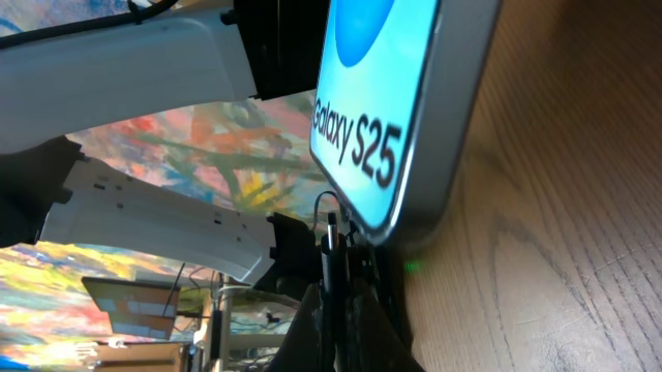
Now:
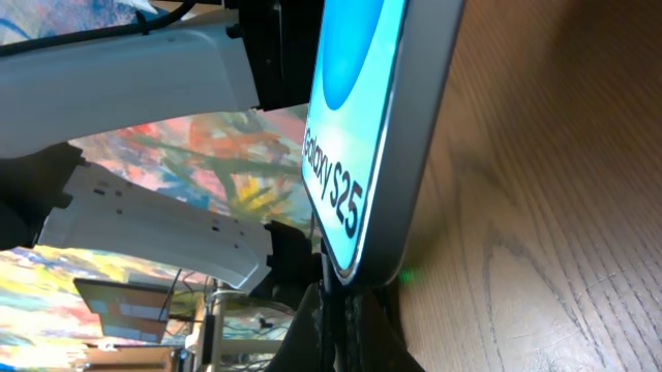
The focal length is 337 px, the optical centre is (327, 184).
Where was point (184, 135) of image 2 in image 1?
[186, 132]
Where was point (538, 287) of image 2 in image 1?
[545, 272]
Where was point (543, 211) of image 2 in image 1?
[549, 195]
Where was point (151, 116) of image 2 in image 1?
[149, 107]
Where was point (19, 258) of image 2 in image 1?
[27, 258]
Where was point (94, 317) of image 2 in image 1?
[103, 315]
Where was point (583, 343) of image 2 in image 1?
[592, 327]
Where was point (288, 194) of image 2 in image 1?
[291, 189]
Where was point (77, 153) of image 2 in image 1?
[76, 148]
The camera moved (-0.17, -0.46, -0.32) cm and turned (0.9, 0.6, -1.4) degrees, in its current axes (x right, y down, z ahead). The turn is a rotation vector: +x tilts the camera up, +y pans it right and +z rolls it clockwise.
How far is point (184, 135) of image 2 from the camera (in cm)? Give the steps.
In image 1: (186, 132)
Lens distortion: small
Without the rotation = (186, 132) rotated by (-0.9, -0.6, 1.4) degrees = (183, 134)
Shift in x = 183 - 184 = -1 px, too small to triangulate
Depth ≈ 99.4 cm
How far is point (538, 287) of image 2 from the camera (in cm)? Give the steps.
In image 1: (545, 272)
Lens distortion: small
Without the rotation = (545, 272) rotated by (-0.9, -0.6, 1.4) degrees = (539, 282)
Shift in y = 282 - 287 = -5 px, too small to triangulate
Depth ≈ 25.5 cm
